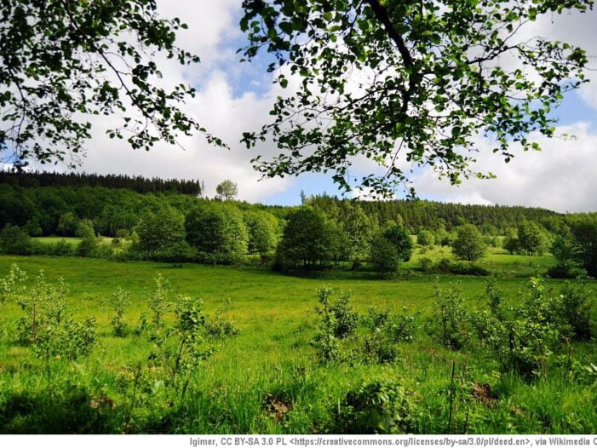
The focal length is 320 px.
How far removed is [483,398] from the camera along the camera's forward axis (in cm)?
512

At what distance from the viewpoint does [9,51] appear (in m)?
6.34

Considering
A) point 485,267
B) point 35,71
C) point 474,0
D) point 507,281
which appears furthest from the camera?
point 485,267

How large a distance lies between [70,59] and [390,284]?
180 feet

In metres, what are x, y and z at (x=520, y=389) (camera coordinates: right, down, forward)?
(3.74, 2.78, 5.34)

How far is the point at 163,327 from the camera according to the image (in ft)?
49.8

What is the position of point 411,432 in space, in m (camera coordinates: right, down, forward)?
(1.35, 2.49, 3.83)

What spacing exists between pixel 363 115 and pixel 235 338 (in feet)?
46.6

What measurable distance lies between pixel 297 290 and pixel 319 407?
40.3 meters

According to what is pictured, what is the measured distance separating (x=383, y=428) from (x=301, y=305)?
28.6 meters

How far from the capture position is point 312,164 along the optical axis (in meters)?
6.30

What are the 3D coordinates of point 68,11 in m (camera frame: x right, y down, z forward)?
(-4.17, -3.85, 5.99)

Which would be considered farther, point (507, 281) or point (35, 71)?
point (507, 281)

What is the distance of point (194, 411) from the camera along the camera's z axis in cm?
422

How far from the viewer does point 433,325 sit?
17.9m

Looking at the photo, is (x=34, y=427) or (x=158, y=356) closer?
(x=34, y=427)

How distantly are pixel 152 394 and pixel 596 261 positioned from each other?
9433 centimetres

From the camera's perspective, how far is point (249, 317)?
24176 mm

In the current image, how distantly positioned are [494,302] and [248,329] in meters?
13.3

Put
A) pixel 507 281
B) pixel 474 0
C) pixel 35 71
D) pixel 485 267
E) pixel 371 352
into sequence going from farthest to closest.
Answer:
pixel 485 267 > pixel 507 281 > pixel 371 352 > pixel 35 71 > pixel 474 0

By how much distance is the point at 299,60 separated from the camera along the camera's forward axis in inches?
196

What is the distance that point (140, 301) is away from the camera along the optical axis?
3233 centimetres

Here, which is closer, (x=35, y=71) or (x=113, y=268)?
(x=35, y=71)
